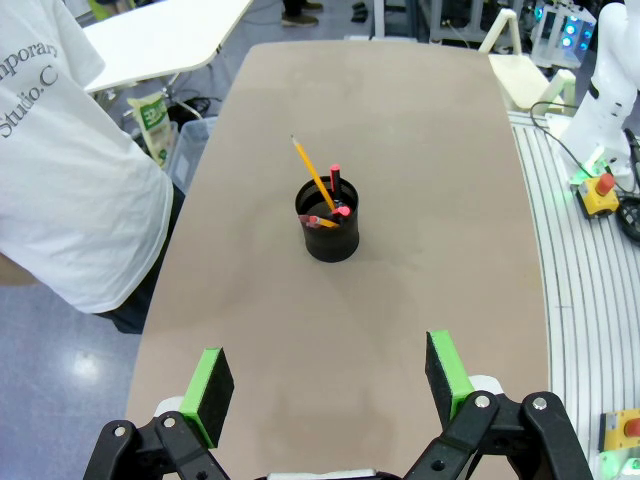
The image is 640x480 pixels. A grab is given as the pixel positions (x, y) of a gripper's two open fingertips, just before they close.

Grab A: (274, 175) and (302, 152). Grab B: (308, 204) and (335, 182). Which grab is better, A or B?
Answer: B

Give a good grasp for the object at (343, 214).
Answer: [[300, 234], [341, 201]]

